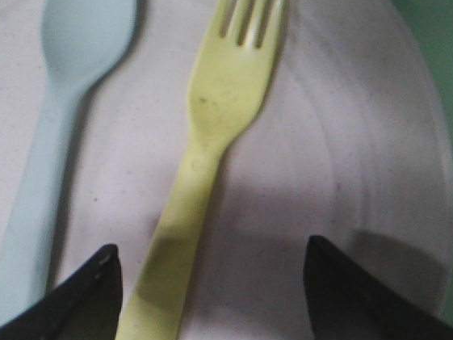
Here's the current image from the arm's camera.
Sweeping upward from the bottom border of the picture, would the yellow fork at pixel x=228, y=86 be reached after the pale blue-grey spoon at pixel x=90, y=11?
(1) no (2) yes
1
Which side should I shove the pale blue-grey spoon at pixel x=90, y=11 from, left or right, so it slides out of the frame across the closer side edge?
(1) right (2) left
1
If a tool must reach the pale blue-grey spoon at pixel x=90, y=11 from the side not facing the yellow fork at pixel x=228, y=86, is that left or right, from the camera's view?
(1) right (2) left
2
